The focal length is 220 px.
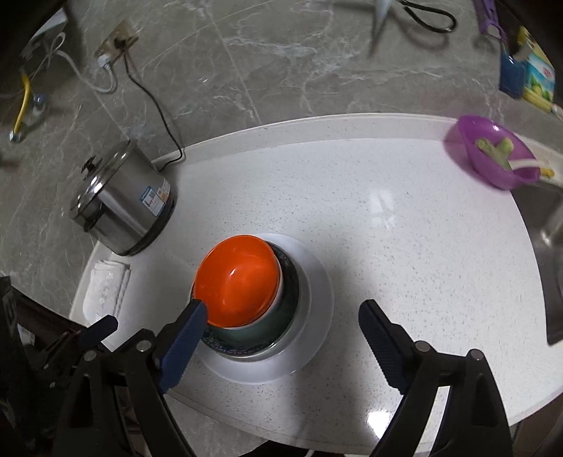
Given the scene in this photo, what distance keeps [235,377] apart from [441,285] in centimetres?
28.6

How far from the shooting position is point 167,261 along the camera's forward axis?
389 mm

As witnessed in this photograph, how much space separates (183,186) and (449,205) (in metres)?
0.60

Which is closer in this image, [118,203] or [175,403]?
[175,403]

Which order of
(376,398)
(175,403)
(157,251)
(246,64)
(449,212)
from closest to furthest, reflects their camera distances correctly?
(376,398)
(175,403)
(449,212)
(246,64)
(157,251)

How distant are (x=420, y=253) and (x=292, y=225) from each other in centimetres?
20.1

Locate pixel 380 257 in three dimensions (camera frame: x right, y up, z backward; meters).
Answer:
(0.136, -0.022, -0.270)

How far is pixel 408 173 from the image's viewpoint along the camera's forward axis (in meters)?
0.33

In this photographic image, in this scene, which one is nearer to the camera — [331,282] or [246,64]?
[331,282]

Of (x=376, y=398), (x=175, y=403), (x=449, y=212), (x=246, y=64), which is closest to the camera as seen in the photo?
(x=376, y=398)

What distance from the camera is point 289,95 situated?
0.38 m

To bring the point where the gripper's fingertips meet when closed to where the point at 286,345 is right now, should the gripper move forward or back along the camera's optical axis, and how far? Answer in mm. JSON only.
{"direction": "forward", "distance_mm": 97}

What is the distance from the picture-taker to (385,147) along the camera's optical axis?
383mm

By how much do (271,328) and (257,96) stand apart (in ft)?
1.46

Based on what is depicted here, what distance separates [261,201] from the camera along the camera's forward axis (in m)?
0.40

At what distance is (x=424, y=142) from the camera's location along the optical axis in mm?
361

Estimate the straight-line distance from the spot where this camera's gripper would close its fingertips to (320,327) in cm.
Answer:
13.1

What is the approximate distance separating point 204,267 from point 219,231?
5.71 inches

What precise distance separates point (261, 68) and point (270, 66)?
0.062 feet

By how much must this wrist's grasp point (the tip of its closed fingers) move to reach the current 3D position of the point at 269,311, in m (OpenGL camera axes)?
(-0.013, -0.034, -0.080)

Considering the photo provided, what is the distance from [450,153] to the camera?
1.066ft

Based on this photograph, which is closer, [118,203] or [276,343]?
[276,343]

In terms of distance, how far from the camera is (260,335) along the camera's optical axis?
8.44 inches

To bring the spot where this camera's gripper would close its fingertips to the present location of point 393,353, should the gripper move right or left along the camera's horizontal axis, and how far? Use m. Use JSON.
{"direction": "right", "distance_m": 0.045}

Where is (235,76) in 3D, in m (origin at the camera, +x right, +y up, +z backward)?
(-0.095, 0.346, -0.347)

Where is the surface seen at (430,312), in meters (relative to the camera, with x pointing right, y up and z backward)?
(0.186, -0.088, -0.209)

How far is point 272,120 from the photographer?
0.44 metres
